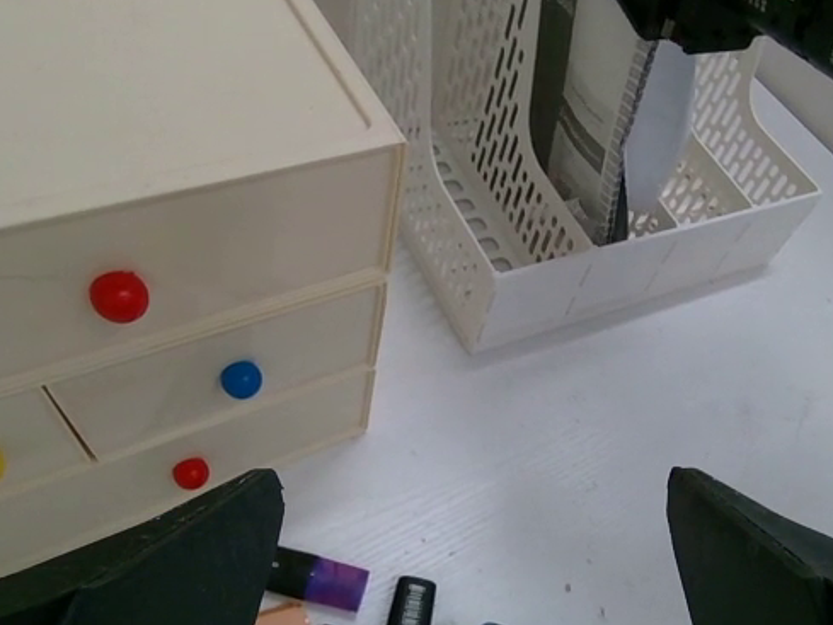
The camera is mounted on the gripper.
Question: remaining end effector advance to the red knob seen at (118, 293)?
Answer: ~9.8 centimeters

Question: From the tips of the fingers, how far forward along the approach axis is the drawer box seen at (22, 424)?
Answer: ~8.7 centimeters

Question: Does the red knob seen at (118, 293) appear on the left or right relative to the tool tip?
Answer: left

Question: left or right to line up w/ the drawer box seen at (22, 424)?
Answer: left

